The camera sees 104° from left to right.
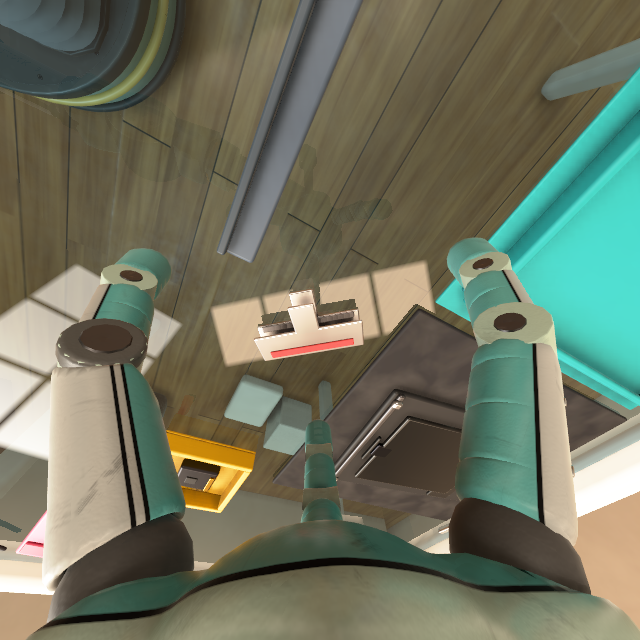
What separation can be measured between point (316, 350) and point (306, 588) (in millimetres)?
192

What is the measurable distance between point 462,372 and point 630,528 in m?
1.88

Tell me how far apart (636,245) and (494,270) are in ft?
0.70

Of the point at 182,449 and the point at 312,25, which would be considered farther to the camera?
the point at 182,449

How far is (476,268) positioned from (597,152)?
0.527ft

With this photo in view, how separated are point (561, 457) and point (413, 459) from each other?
30.9 centimetres

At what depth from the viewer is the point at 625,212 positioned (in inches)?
6.95

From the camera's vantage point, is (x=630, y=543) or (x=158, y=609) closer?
(x=158, y=609)

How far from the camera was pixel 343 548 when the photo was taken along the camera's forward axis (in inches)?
0.97

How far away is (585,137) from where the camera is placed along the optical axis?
0.498 ft

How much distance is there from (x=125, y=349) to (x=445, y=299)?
0.21 meters

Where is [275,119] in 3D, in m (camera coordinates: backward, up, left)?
(-0.139, 0.113, 0.025)

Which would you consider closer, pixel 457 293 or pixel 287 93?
pixel 287 93

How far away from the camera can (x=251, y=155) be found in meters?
0.14

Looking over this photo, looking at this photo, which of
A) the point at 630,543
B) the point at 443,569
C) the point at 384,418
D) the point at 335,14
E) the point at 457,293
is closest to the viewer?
the point at 443,569

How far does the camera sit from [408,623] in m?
0.02

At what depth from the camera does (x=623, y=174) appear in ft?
0.54

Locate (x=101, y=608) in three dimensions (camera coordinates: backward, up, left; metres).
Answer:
(-0.031, -0.036, 0.027)

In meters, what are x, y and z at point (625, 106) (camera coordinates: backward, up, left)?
(-0.145, 0.125, -0.180)

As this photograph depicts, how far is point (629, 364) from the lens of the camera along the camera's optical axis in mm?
258

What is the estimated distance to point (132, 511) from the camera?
0.04 metres

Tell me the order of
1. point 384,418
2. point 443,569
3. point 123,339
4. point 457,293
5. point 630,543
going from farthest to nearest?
point 630,543, point 384,418, point 457,293, point 123,339, point 443,569

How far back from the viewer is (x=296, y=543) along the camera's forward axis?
2.6cm
